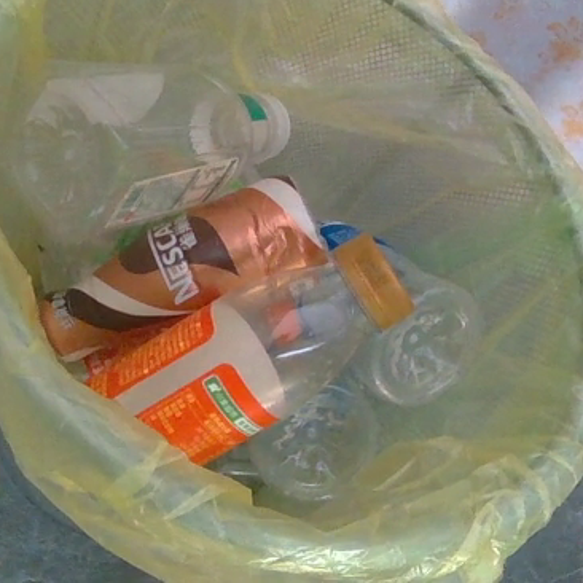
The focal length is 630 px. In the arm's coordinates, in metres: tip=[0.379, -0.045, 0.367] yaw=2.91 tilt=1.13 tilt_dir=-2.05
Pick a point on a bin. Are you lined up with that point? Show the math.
Bin: pixel (418, 145)
Where the gripper would land if lowered straight down: (152, 510)
Gap right in the picture ≈ 0.134 m
Gap up in the picture ≈ 0.197 m
Picture right, in the arm's axes = (cos(yaw), sin(yaw)) = (cos(2.91), sin(2.91)) = (-0.973, 0.230)
Picture up, in the arm's axes = (-sin(yaw), cos(yaw)) = (-0.230, -0.973)
Move = gap right × picture right + gap up × picture up = 0.134 × (-0.973, 0.230) + 0.197 × (-0.230, -0.973) = (-0.176, -0.161) m
New position = tip + move = (0.379, -0.045) + (-0.176, -0.161) = (0.203, -0.206) m
Distance to move = √((-0.176)² + (-0.161)²) = 0.239 m
Lined up (within 0.02 m)? 0.239 ≥ 0.02, so no
